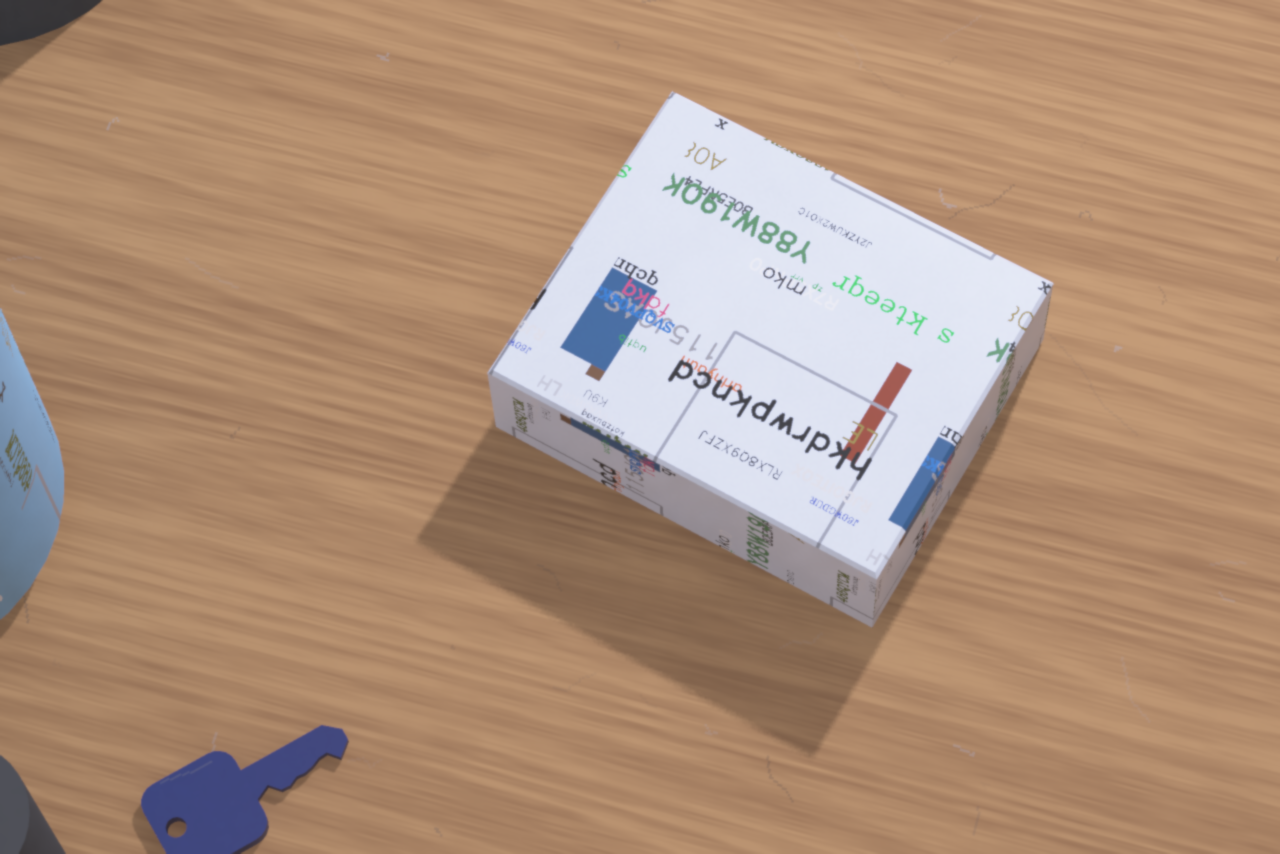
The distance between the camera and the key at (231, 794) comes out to 68.9 cm.
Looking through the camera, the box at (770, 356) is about 69.5 cm away.
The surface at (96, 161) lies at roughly 74.7 cm from the camera.
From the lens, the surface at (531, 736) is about 69.5 cm away.
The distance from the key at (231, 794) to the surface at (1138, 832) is 17.2 cm.
